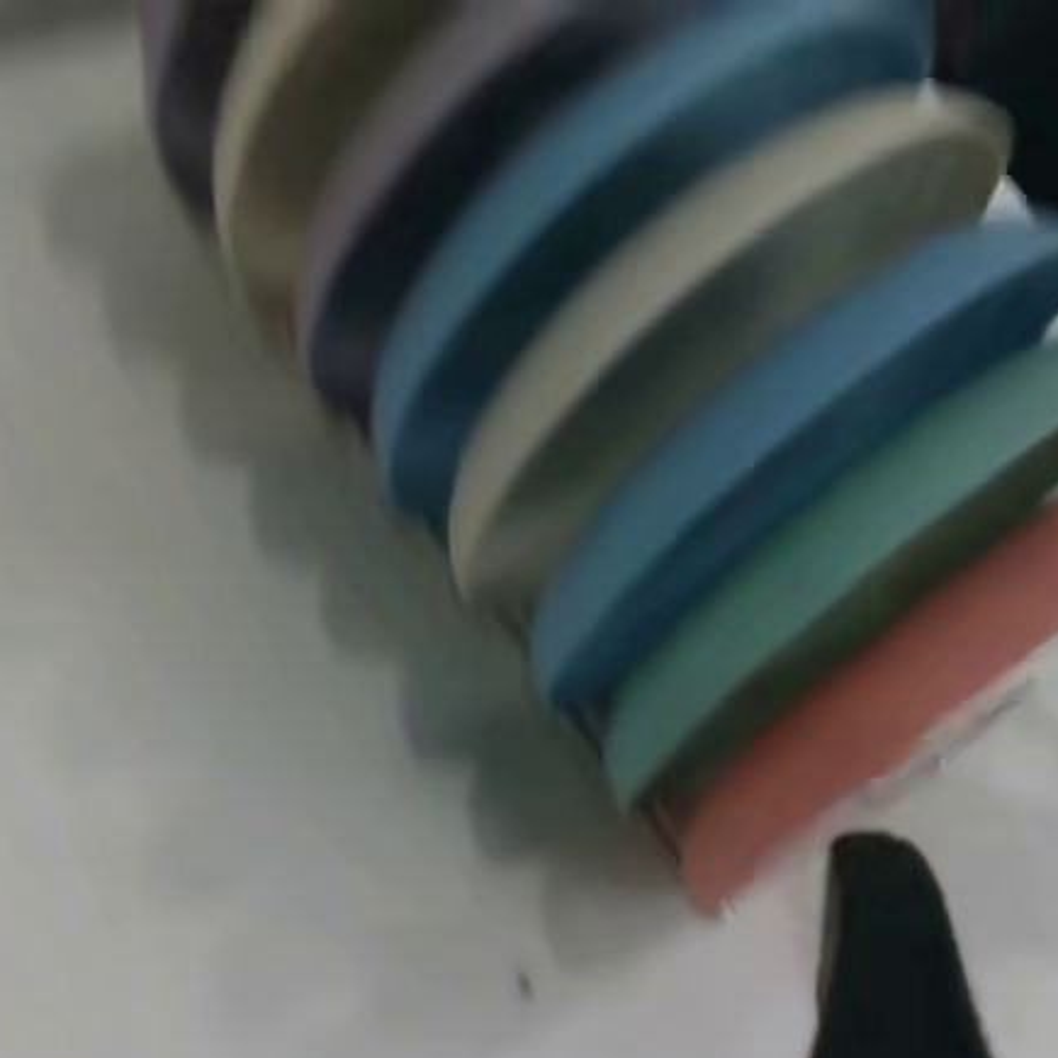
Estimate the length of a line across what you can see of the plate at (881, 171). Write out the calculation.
Real size ≈ 17.3 cm
Edges: (451, 531), (959, 96)
Size in pixels = sqrt((959 - 451)^2 + (531 - 96)^2) = 669 px
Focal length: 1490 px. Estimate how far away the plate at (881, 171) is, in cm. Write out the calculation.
Distance from the camera = focal length * real size / size in pixels = 1490 * 17.3 / 669 = 38.5 cm
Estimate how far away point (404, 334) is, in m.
0.379
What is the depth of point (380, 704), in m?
0.455
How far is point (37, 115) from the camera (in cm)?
48.7
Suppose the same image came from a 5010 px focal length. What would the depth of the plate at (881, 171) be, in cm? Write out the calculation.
Distance from the camera = focal length * real size / size in pixels = 5010 * 17.3 / 669 = 129.6 cm
